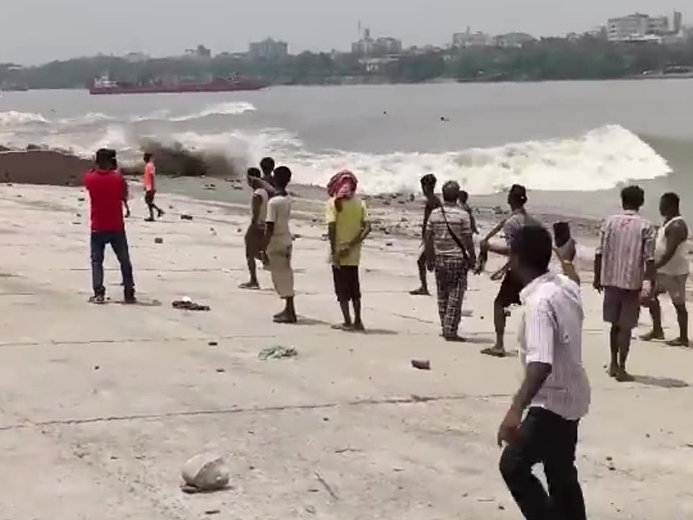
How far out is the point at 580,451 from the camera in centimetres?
757

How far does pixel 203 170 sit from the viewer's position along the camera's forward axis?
44.4 metres

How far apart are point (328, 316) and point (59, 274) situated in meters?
3.60

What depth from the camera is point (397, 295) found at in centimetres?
1489

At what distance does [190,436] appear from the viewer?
24.2 feet

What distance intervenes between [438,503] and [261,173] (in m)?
7.38

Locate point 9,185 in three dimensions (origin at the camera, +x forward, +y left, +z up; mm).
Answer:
(28674, 7656, 1696)

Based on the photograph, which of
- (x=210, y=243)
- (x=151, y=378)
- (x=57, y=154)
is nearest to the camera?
(x=151, y=378)

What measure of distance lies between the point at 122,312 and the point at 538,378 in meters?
7.58

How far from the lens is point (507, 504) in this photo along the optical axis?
252 inches

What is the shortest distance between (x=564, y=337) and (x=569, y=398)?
25 cm

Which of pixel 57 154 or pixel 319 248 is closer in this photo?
pixel 319 248

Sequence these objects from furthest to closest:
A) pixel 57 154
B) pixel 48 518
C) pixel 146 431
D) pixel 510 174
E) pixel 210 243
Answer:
1. pixel 510 174
2. pixel 57 154
3. pixel 210 243
4. pixel 146 431
5. pixel 48 518

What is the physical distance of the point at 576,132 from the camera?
7221 cm

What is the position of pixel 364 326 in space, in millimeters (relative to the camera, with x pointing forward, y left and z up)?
(12113, -168, -634)

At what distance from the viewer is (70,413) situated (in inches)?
305

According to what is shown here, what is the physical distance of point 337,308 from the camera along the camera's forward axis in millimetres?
13449

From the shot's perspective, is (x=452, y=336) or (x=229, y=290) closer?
(x=452, y=336)

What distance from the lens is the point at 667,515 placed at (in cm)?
642

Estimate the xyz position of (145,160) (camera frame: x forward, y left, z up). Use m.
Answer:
(23.75, 3.76, 1.86)

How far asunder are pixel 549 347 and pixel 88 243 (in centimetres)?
1378

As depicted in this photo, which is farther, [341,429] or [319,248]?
[319,248]

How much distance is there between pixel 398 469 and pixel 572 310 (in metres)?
2.21
